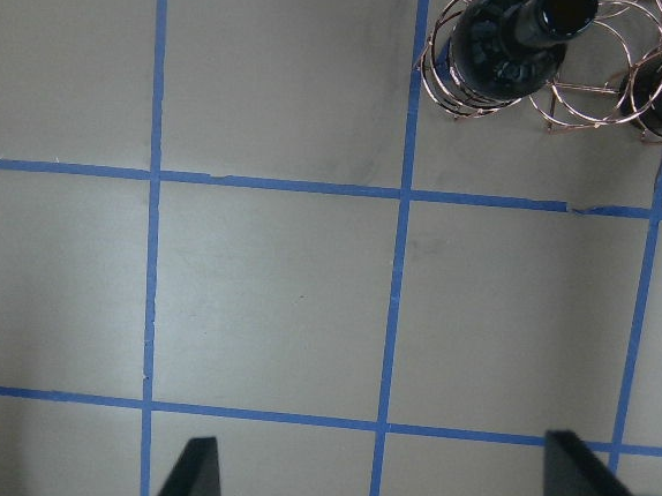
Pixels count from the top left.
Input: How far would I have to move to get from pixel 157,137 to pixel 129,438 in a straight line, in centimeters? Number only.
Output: 31.6
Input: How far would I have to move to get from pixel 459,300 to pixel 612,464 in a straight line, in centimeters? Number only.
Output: 23.5
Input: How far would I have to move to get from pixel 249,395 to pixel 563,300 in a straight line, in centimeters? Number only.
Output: 32.8
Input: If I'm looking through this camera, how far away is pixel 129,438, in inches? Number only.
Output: 22.4
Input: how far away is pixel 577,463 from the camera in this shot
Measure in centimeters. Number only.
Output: 12.5
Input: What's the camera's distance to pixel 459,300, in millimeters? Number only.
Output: 523
